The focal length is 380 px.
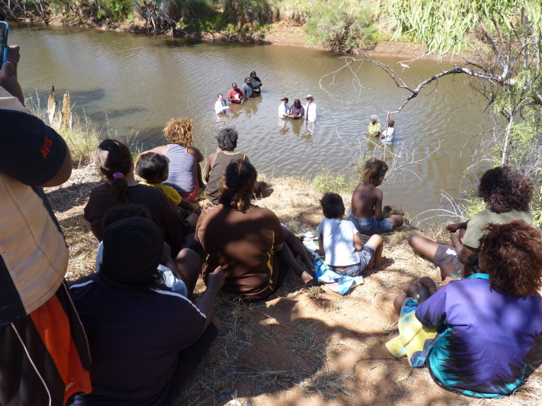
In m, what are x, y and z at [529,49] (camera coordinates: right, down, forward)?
(4.07, -2.43, 6.05)

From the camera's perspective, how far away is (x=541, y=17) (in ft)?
13.8

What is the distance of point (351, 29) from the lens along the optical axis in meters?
20.1

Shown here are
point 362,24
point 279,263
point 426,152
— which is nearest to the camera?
point 279,263

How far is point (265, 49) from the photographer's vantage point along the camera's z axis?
21.9m

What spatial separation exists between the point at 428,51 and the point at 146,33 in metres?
26.0

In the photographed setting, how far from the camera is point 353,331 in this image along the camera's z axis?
9.33 ft

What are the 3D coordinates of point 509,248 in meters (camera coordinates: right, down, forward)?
(1.26, 0.24, 2.03)

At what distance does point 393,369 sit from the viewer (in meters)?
2.51

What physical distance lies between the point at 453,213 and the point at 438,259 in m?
3.85

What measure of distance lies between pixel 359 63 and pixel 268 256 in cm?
1692

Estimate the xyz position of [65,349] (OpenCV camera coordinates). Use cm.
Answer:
(-80, 57, 149)

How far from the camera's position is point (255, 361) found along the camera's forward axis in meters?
2.55

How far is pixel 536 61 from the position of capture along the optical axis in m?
6.25

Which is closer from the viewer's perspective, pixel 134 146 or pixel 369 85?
pixel 134 146

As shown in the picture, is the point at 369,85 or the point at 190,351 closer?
the point at 190,351

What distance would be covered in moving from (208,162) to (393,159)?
5556mm

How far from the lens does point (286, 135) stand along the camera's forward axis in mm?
11359

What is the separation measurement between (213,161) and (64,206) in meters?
1.86

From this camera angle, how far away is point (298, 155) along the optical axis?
10.1 metres

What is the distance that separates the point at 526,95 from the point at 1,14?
35.4 meters

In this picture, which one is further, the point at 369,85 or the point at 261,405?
the point at 369,85

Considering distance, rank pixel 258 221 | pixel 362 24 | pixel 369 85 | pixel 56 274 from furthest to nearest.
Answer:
pixel 362 24 → pixel 369 85 → pixel 258 221 → pixel 56 274
